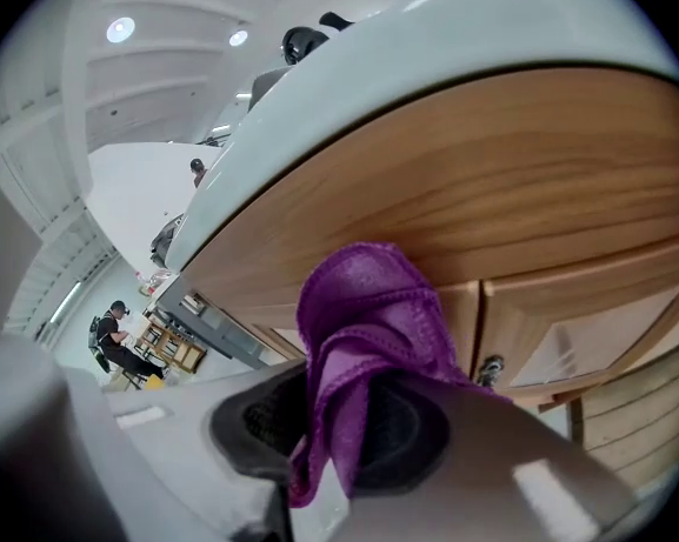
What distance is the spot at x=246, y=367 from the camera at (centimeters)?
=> 114.4 cm.
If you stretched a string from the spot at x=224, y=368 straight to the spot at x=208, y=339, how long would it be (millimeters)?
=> 827 mm.
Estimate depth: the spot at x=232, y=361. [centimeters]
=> 127.5 cm.
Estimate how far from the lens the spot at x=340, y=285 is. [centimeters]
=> 9.6 cm.
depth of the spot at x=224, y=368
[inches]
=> 49.9 in.
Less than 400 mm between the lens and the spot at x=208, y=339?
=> No.
